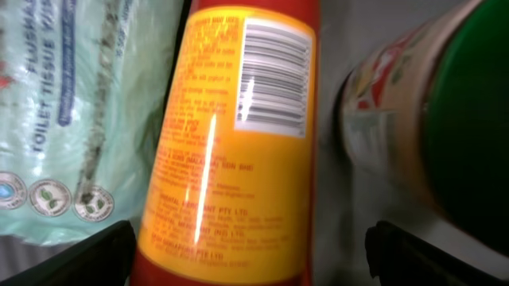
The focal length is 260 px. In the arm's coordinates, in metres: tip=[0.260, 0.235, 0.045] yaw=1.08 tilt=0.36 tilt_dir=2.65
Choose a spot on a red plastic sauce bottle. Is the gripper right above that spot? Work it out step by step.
Red plastic sauce bottle: at (225, 231)
Spot straight below the gripper: (252, 234)
Error right in the image: about -0.007 m
Error up in the image: about 0.015 m
Image right, in the arm's axes = (cos(yaw), sin(yaw)) = (cos(1.08), sin(1.08)) = (0.471, 0.882)
Image up, in the arm's axes = (-sin(yaw), cos(yaw)) = (-0.882, 0.471)
Move = error right * image right + error up * image up = -0.007 * (0.471, 0.882) + 0.015 * (-0.882, 0.471) = (-0.017, 0.001) m
Goal = tip + move = (0.260, 0.235) + (-0.017, 0.001) = (0.243, 0.236) m
Length of the move = sqrt((-0.017)^2 + 0.001^2) = 0.017 m
Lined up (within 0.02 m)? 0.017 < 0.02, so yes
